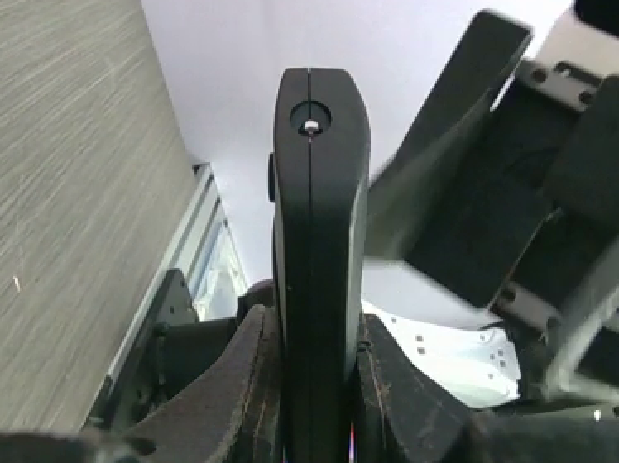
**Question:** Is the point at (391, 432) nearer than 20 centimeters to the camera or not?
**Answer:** yep

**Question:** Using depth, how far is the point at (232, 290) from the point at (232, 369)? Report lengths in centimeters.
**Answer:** Best guess: 65.3 centimeters.

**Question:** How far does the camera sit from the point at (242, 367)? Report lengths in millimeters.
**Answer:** Maybe 103 millimeters.

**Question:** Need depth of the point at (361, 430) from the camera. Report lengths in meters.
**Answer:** The depth is 0.089 meters.

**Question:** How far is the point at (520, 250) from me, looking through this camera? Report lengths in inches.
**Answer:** 9.4 inches.

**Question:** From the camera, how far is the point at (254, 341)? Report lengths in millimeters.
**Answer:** Its depth is about 116 millimeters.

